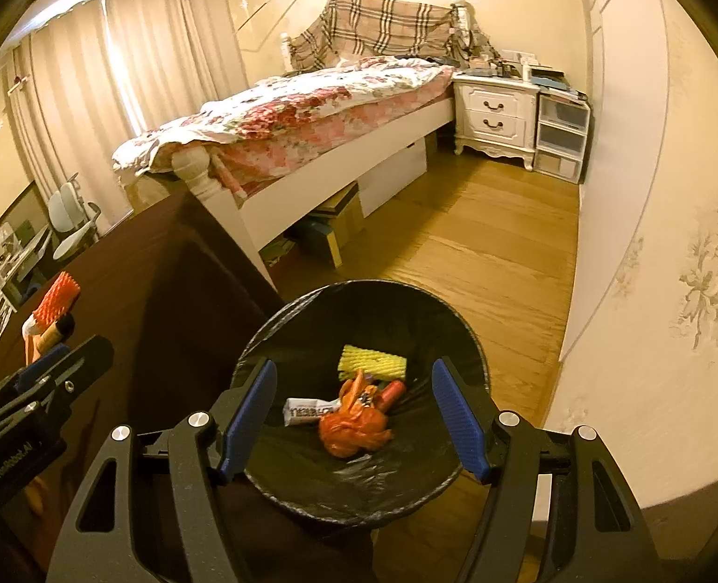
Point to the white printed wrapper, then give the depth in cm. Answer "can't see it" if you can't see it.
(307, 411), 30.7 cm
Work out how far the black plastic bag located at (280, 325) is from the camera's viewpoint. I need it in cm. Answer "can't see it" if you can't see it.
32.9 cm
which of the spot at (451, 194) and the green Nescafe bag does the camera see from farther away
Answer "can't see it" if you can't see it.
can't see it
please estimate depth for the spot at (186, 290)
I need it in cm.
26.1 cm
